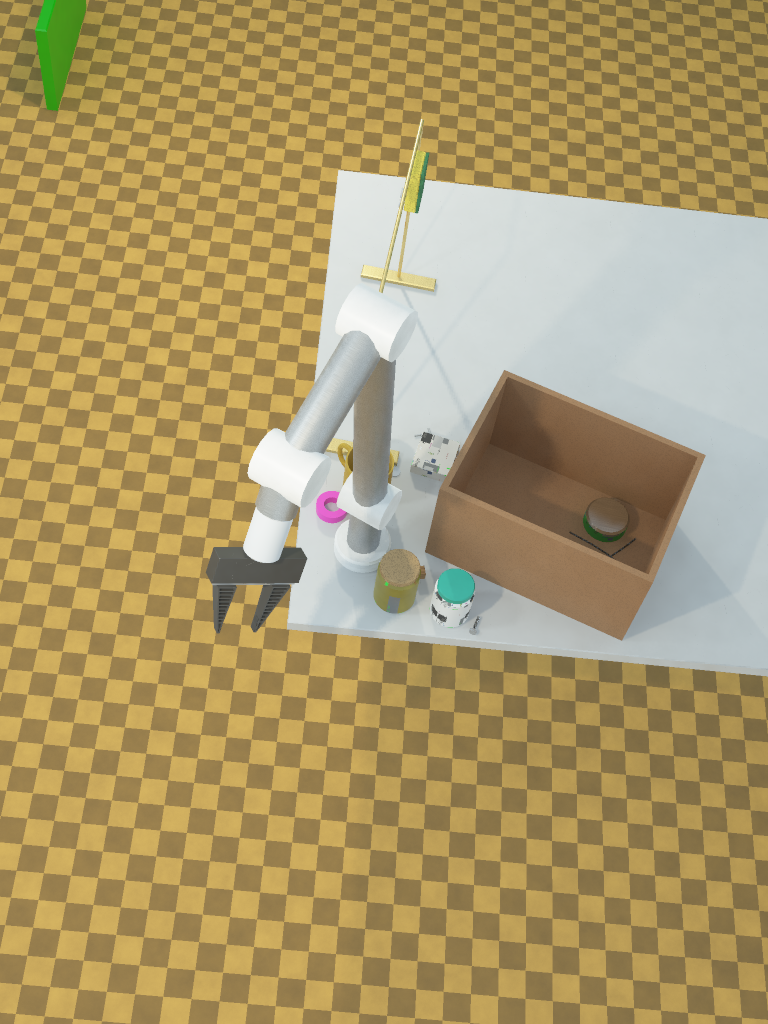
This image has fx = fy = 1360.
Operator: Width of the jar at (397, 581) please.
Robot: approx. 0.07 m
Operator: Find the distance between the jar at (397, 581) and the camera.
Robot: approx. 2.39 m
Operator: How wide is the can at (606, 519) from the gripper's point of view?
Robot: approx. 0.08 m
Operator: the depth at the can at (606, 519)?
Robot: approx. 2.60 m
